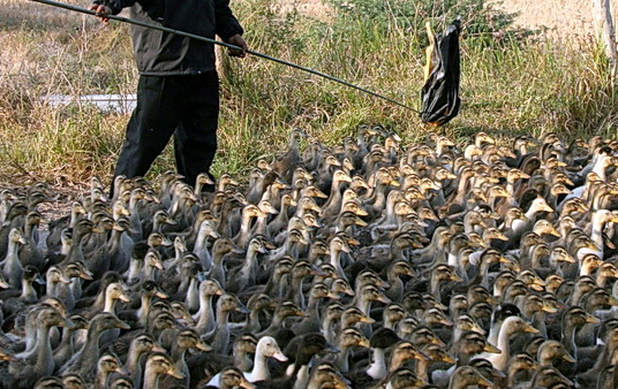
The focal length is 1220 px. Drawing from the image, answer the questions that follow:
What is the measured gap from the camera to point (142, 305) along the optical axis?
6800 mm

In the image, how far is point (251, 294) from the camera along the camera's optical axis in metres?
7.22

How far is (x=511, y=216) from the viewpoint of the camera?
8653 mm

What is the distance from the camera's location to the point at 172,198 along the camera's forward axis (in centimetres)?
902

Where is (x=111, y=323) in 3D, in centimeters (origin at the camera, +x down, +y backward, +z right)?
(67, -627, -102)

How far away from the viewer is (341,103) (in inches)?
483

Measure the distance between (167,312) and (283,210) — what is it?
2303mm

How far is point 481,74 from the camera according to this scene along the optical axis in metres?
13.4

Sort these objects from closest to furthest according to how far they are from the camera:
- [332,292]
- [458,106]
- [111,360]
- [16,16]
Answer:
[111,360] → [332,292] → [458,106] → [16,16]

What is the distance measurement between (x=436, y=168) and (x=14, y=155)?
3.71 m

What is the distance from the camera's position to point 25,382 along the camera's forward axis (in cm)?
600

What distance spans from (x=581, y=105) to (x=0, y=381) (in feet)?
24.6

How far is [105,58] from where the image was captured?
558 inches

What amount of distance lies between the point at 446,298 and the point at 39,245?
2852mm

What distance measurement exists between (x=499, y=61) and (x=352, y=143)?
3653 mm

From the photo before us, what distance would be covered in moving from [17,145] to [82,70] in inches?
69.5

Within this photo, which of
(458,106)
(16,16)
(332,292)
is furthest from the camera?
(16,16)

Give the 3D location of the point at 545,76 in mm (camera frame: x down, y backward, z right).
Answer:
(-1212, -12498, 2431)

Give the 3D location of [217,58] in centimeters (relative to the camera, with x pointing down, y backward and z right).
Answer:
(-132, -1179, -88)

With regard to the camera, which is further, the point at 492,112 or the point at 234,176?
the point at 492,112

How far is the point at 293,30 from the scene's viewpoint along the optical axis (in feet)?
44.9

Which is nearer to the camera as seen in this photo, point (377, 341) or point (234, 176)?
point (377, 341)

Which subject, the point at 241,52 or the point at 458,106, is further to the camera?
the point at 458,106
